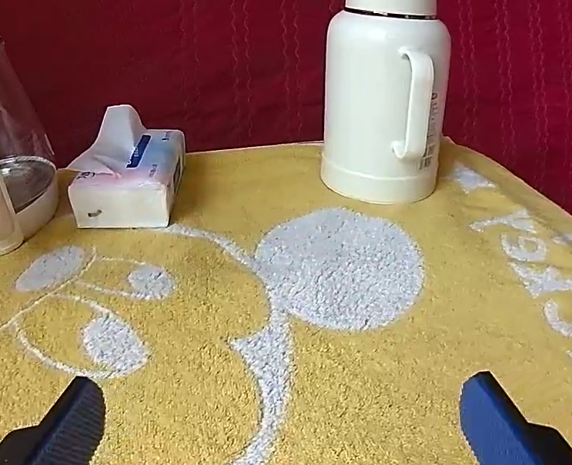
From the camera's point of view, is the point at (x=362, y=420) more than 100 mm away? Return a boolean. True
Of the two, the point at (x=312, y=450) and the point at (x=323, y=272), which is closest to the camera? point at (x=312, y=450)
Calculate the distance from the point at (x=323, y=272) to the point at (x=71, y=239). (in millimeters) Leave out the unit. 230
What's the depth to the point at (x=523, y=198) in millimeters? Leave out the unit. 477
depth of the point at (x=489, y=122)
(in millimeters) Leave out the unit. 1002
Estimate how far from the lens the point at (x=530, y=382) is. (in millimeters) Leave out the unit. 259
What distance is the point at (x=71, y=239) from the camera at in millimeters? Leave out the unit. 401
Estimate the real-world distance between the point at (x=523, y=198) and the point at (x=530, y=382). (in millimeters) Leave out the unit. 277
